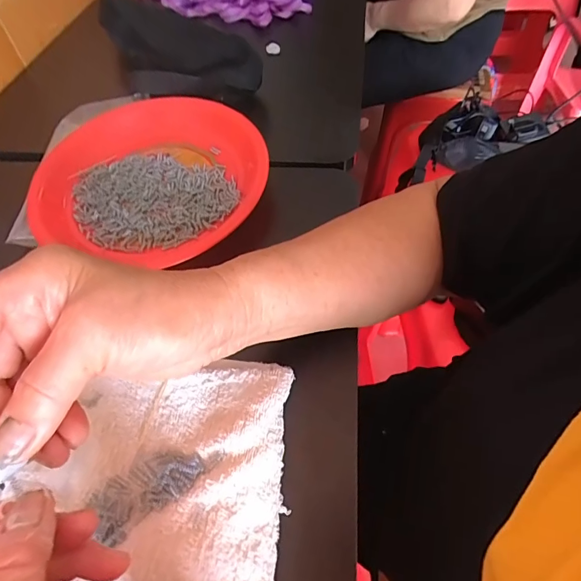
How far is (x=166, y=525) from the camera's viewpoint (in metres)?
0.23

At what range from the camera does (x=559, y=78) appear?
1.31m

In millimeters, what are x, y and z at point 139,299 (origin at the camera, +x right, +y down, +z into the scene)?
(-67, 4, 181)

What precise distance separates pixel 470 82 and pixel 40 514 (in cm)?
121.0

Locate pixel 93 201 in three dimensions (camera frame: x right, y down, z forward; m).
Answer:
(-0.193, -0.087, 0.400)

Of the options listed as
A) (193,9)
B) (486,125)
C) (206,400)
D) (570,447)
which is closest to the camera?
(570,447)

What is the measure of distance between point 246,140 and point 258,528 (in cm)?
34.2

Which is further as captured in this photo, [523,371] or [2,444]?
[523,371]

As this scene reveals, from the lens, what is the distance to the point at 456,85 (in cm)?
102.8

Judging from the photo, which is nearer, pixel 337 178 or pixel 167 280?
pixel 167 280

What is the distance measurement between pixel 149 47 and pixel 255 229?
0.26 m

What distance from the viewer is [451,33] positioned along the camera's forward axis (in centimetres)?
93.5

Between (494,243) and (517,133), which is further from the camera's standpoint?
(517,133)

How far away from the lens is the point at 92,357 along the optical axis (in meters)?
0.17

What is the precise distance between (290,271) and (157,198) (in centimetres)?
21.9

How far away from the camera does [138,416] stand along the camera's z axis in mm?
271

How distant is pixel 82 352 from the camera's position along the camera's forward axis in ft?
0.55

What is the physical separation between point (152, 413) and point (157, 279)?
0.396 feet

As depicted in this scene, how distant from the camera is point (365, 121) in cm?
166.6

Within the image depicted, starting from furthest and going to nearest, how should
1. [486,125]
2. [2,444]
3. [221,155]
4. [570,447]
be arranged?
1. [486,125]
2. [221,155]
3. [570,447]
4. [2,444]

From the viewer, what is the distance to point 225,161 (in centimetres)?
42.7

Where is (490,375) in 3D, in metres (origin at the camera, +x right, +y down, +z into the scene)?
(0.125, 0.053, 0.255)

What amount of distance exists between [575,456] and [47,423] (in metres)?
0.23
